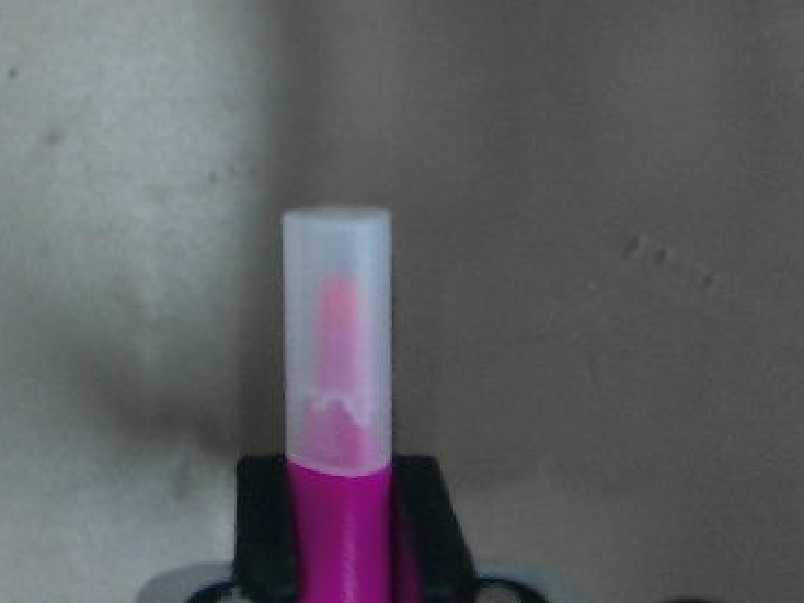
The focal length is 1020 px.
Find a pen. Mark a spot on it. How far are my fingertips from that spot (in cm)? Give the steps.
Where the fingertips would meet: at (336, 522), depth ~ 16.0 cm
Pen: at (336, 251), depth ~ 13.9 cm
Forward = object depth - fingertip depth = 13.9 - 16.0 = -2.1 cm
Right of the fingertips ~ -0.2 cm
Down from the fingertips ~ -4.5 cm
Total distance = sqrt(forward**2 + right**2 + down**2) = sqrt((-2.1)**2 + (-0.2)**2 + (-4.5)**2) = 5.0 cm
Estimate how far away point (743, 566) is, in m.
0.16
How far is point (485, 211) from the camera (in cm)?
15.6
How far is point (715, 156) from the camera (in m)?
0.15
